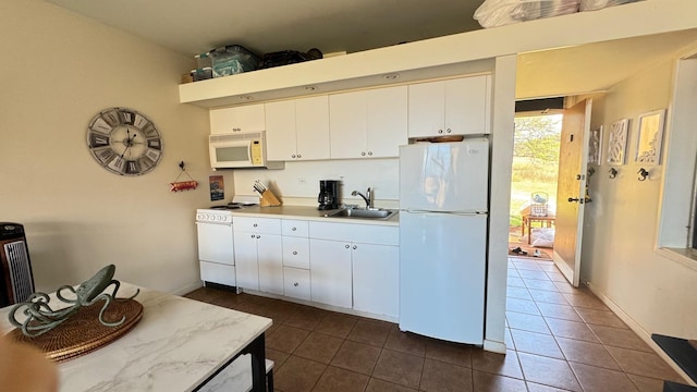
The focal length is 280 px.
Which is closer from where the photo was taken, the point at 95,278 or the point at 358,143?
the point at 95,278

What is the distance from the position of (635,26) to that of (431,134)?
50.0 inches

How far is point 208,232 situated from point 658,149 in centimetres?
393

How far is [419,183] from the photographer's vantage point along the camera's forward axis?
206cm

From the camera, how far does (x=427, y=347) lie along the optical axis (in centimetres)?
208

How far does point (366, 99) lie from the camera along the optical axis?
2.51 meters

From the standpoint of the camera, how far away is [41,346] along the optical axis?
2.80 ft

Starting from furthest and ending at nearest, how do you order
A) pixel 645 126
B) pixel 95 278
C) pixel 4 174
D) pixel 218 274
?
1. pixel 218 274
2. pixel 645 126
3. pixel 4 174
4. pixel 95 278

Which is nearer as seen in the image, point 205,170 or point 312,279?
point 312,279

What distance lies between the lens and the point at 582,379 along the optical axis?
1.74 meters

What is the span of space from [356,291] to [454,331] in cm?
82

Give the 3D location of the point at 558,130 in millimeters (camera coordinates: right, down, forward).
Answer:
(3291, -1034, 4363)

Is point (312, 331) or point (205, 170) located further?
point (205, 170)

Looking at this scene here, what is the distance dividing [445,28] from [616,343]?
2.84m

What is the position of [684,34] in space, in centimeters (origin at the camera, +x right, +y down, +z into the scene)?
(198, -95, 164)

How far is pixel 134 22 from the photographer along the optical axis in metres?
2.28

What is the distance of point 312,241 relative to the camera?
2.54 meters

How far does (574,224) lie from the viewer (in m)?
3.04

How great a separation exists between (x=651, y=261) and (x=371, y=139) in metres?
2.32

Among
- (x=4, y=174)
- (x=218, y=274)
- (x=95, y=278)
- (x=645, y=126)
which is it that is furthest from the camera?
(x=218, y=274)

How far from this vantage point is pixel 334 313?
8.45ft

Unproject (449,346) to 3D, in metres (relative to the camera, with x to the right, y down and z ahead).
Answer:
(0.76, 1.14, 2.10)

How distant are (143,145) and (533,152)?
5716mm
